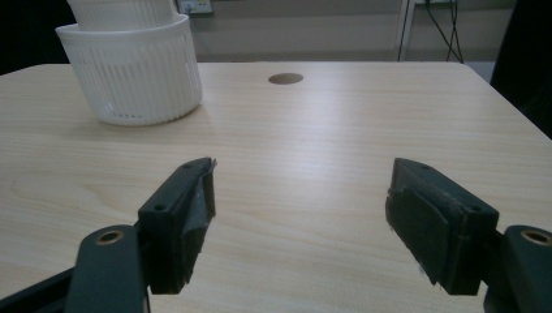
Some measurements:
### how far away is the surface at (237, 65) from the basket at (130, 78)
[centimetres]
I'd say 22.8cm.

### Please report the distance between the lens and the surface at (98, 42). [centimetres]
I'd say 25.3cm.

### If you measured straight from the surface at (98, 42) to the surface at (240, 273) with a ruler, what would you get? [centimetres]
Estimated: 24.1cm.

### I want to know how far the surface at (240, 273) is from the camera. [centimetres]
It's roughly 15.1cm from the lens.

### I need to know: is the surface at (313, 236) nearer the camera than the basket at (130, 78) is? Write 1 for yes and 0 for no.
1

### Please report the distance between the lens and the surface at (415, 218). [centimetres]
Its depth is about 8.2cm.

